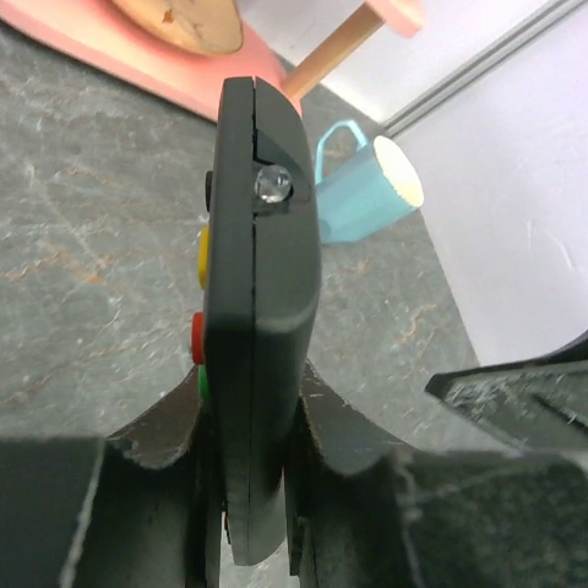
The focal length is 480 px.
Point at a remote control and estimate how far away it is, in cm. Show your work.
Position in the image: (262, 282)
Endpoints: (205, 320), (313, 323)
Size in the image = √((313 − 205)² + (323 − 320)²) = 108 px
Physical size ≈ 1.3 cm
Distance from the camera = focal length × physical size ÷ size in the image = 480 × 1.3 ÷ 108 = 5.8 cm
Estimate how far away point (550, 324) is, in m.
0.710
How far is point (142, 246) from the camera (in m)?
0.352
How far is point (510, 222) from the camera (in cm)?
76.6
